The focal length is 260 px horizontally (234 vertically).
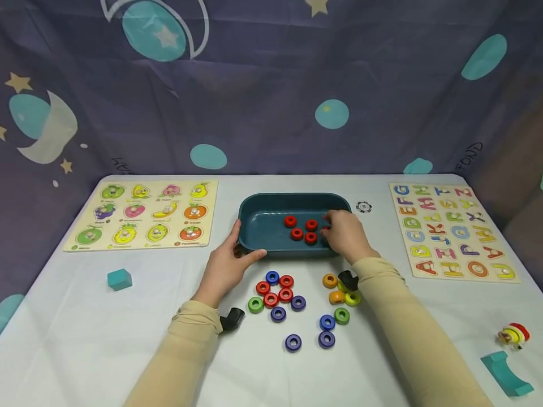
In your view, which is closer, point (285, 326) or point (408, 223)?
point (285, 326)

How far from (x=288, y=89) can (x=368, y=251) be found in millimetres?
382

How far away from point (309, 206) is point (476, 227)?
0.400 metres

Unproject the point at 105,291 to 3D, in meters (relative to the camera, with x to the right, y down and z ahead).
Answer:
(-0.317, 0.187, 0.538)

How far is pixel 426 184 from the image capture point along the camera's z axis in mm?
689

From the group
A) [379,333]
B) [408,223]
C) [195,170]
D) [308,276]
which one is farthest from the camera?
[195,170]

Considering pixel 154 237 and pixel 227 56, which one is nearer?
pixel 227 56

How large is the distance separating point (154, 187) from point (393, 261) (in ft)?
2.021

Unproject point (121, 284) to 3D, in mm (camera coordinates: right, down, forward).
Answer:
(-283, 171, 531)

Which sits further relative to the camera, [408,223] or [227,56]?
[408,223]

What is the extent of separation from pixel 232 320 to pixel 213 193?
35.1 cm

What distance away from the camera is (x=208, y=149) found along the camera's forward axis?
66.8 cm

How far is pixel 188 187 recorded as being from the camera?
721 millimetres

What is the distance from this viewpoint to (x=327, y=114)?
1.914ft

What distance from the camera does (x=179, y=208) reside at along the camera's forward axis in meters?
0.670

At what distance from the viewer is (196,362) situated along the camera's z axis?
0.401 metres

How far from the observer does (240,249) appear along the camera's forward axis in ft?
1.890

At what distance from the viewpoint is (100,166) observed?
2.368ft

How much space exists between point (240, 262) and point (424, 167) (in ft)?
1.926

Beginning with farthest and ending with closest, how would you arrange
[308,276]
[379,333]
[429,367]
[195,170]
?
[195,170] → [308,276] → [379,333] → [429,367]

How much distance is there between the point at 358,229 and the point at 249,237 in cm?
24.4

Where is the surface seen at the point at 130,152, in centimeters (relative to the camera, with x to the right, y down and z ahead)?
(-35.0, -14.1, 69.7)

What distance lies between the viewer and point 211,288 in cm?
43.5
